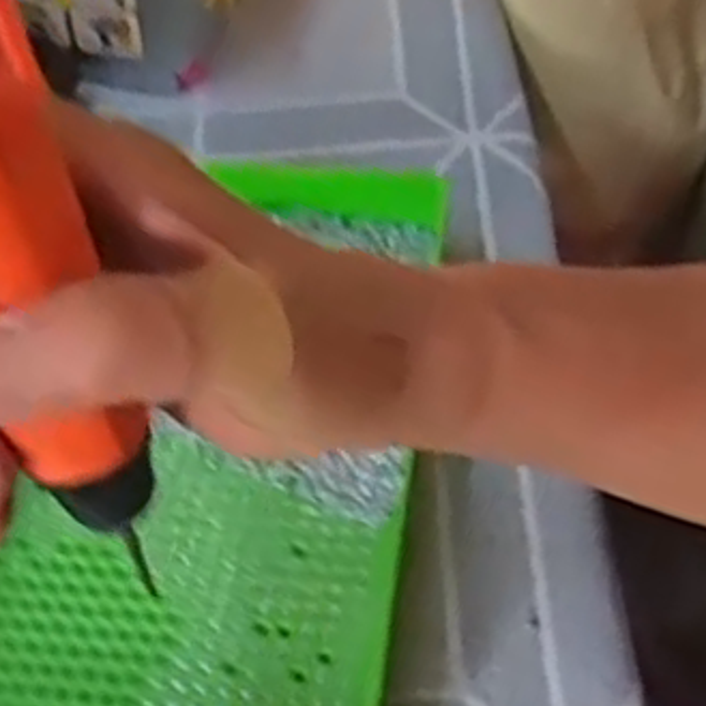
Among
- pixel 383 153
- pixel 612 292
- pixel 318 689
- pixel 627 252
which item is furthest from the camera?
pixel 627 252

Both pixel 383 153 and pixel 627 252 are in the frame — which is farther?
pixel 627 252

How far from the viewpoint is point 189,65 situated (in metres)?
0.526

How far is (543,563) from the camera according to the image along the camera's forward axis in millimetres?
383

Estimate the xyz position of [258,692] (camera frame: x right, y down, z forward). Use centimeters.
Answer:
(-2.8, 10.1, 35.5)

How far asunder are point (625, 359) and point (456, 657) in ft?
0.395

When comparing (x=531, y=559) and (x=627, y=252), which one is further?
(x=627, y=252)

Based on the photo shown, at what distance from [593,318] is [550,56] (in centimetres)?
29.4

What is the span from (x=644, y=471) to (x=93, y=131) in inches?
7.21

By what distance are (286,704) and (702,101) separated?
0.372 m

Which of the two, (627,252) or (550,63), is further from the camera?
(627,252)

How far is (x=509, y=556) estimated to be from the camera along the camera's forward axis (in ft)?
1.267

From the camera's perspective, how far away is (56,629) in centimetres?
37.1

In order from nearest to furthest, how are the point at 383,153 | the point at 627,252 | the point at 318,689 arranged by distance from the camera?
the point at 318,689, the point at 383,153, the point at 627,252

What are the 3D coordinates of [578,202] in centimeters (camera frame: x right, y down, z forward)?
(11.5, -7.7, 62.2)

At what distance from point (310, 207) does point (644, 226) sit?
24.6cm

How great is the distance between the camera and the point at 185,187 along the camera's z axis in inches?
9.40

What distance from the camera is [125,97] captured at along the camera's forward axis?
529 millimetres

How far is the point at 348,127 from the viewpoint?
0.520m

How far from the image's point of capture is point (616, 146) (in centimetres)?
58.9

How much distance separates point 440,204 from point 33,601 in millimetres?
201

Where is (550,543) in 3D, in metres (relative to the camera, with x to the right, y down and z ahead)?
(0.063, 0.061, 0.387)

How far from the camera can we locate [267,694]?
354 mm
